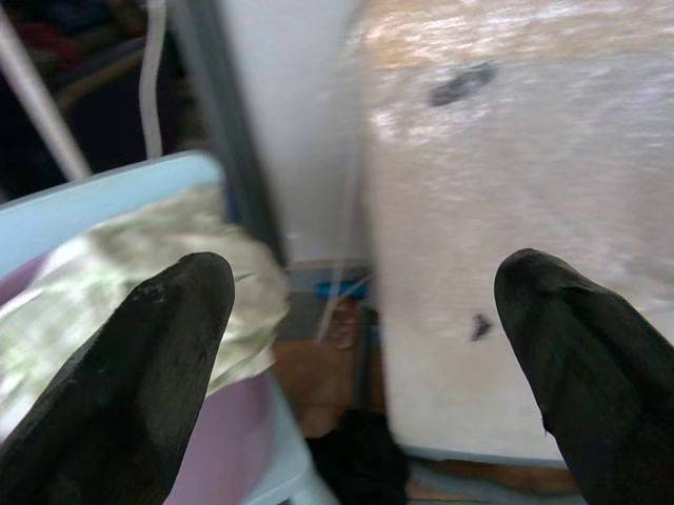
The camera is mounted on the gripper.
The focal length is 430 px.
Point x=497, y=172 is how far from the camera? 41.0 cm.
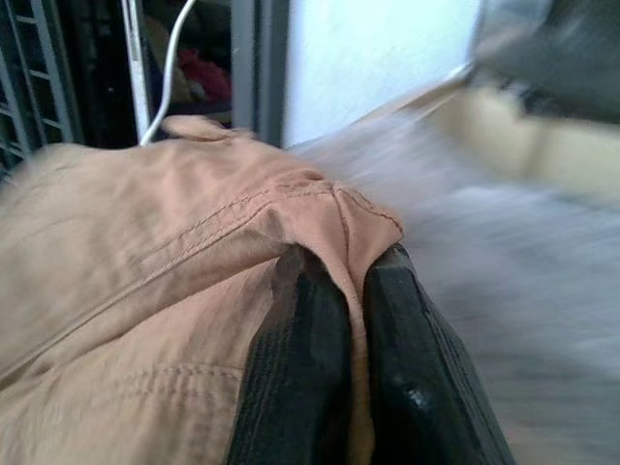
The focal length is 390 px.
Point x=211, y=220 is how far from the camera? 11.0 cm.
